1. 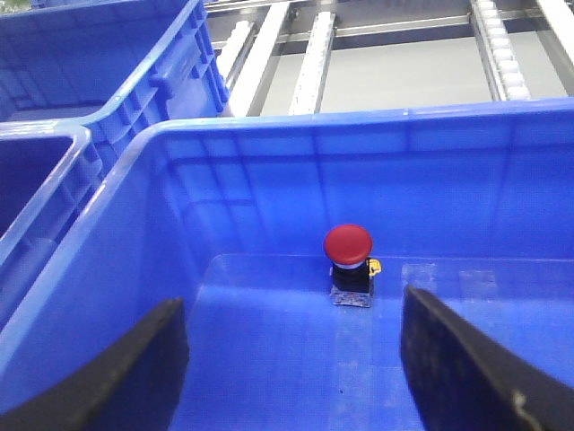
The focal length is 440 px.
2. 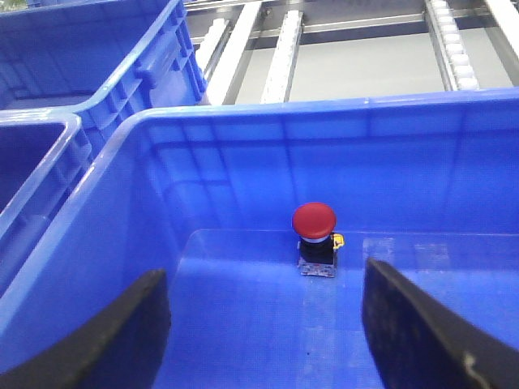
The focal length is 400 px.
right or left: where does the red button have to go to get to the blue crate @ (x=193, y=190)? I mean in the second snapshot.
Left.
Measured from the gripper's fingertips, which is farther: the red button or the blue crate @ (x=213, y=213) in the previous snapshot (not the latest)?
The blue crate.
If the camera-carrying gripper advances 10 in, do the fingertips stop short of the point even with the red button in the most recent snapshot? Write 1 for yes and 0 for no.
0
